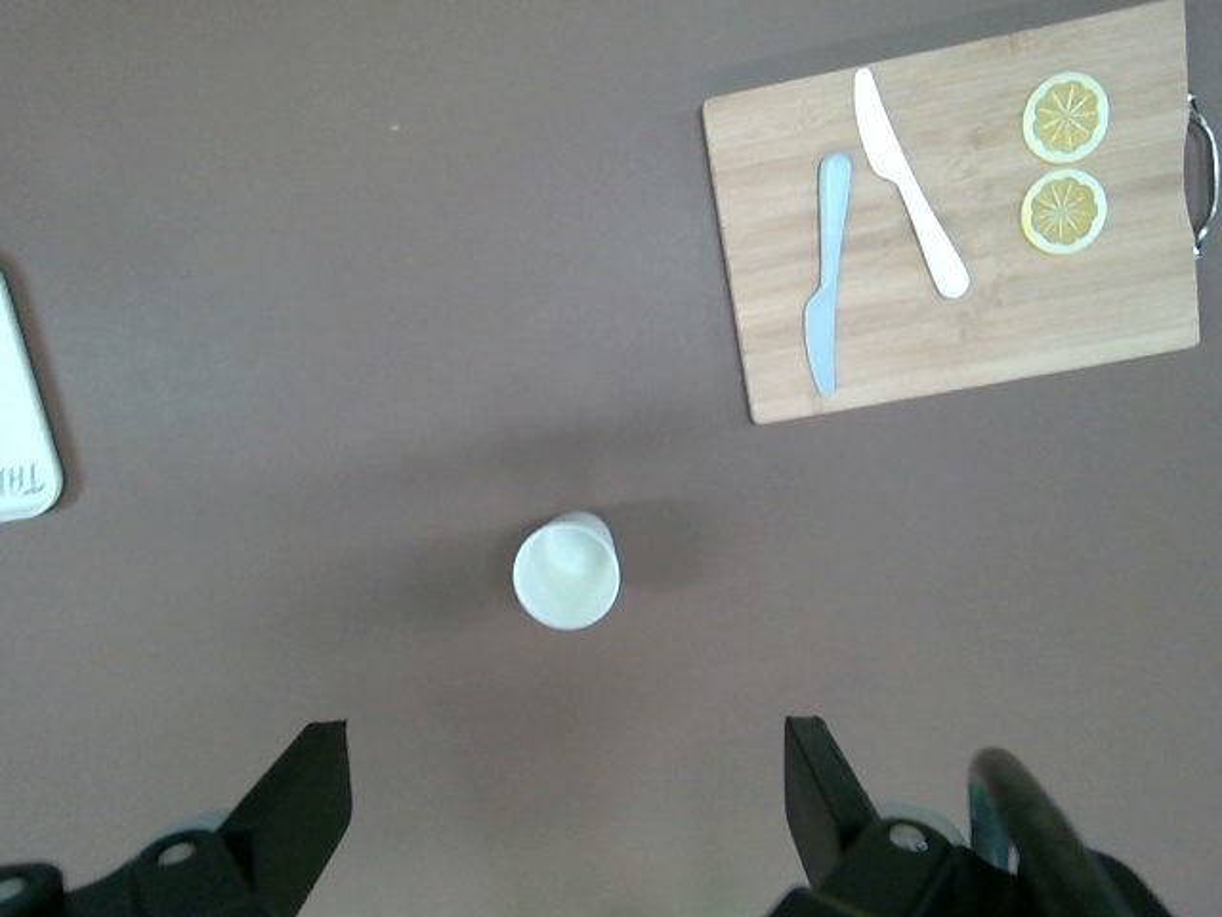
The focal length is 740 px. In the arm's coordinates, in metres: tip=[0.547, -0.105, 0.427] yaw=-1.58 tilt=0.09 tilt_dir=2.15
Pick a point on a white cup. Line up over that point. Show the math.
White cup: at (566, 568)
Spot straight below the gripper: (638, 445)
Error right in the picture ≈ -0.053 m
Error up in the picture ≈ -0.085 m
Picture right, in the arm's axes = (cos(yaw), sin(yaw)) = (cos(-1.58), sin(-1.58)) = (-0.009, -1.000)
Picture up, in the arm's axes = (-sin(yaw), cos(yaw)) = (1.000, -0.009)
Move = error right · picture right + error up · picture up = -0.053 · (-0.009, -1.000) + (-0.085) · (1.000, -0.009) = (-0.085, 0.054) m
Goal = tip + move = (0.547, -0.105) + (-0.085, 0.054) = (0.462, -0.051) m
Distance to move = √((-0.085)² + 0.054²) = 0.101 m
Lined up already (within 0.02 m)? 0.101 ≥ 0.02, so no
